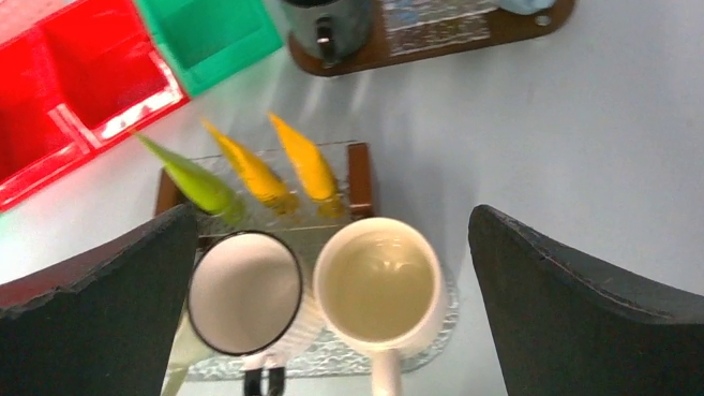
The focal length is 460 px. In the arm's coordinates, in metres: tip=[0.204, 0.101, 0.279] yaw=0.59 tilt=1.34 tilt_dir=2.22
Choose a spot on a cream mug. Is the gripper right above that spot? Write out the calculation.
Cream mug: at (254, 313)
Spot straight below the gripper: (404, 311)
Gap right in the image ≈ -0.116 m
Gap up in the image ≈ -0.001 m
Image right, in the arm's axes = (cos(yaw), sin(yaw)) = (cos(0.59), sin(0.59)) = (0.831, 0.556)
Image up, in the arm's axes = (-sin(yaw), cos(yaw)) = (-0.556, 0.831)
Move = gap right · image right + gap up · image up = -0.116 · (0.831, 0.556) + (-0.001) · (-0.556, 0.831) = (-0.096, -0.065) m
New position = tip + move = (0.204, 0.101) + (-0.096, -0.065) = (0.108, 0.036) m
Length of the move = √((-0.096)² + (-0.065)²) = 0.116 m
Lined up (within 0.02 m)? 0.116 ≥ 0.02, so no
